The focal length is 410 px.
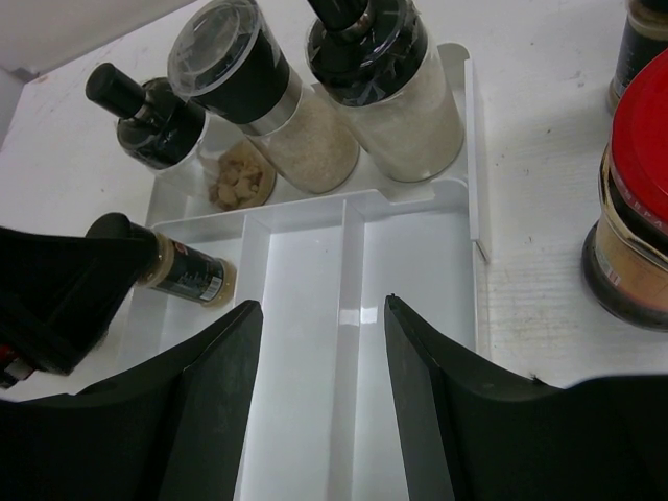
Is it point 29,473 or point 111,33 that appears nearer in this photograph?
point 29,473

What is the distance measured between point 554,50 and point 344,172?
161mm

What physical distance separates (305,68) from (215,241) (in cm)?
17.6

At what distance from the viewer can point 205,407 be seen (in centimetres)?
8.5

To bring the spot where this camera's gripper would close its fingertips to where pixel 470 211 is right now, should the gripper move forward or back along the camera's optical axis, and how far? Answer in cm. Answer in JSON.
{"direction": "forward", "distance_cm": 6.8}

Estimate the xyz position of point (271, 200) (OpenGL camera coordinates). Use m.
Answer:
(-0.052, 0.044, -0.337)

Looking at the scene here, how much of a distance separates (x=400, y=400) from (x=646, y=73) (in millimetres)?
112

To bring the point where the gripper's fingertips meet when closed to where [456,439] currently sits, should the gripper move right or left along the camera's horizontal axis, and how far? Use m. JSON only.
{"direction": "right", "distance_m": 0.022}

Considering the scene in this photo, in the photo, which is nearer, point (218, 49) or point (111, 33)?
point (218, 49)

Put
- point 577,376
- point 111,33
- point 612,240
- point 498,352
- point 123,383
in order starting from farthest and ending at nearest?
1. point 111,33
2. point 498,352
3. point 577,376
4. point 612,240
5. point 123,383

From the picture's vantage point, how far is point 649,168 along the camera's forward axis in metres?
0.104

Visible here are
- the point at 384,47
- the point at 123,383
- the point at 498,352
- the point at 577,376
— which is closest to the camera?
the point at 123,383

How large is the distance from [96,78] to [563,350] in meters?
0.302

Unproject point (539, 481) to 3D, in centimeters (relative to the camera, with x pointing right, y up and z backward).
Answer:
(2.1, -2.4, -4.2)

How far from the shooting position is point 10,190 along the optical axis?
22.50 inches

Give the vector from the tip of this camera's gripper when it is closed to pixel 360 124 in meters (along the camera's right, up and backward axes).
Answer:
(0.019, 0.092, -0.080)

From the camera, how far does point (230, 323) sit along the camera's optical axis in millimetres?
117

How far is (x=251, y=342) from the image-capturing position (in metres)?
0.129

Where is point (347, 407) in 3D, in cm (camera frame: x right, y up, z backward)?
(0.7, -9.3, -24.7)

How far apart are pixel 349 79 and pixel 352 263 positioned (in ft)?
0.379

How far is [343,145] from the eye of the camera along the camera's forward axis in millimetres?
289

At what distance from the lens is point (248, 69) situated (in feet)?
0.674

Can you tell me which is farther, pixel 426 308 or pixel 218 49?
pixel 426 308

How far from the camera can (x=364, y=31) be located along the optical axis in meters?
0.187

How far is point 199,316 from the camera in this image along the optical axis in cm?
33.2

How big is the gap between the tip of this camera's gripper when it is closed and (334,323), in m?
0.130
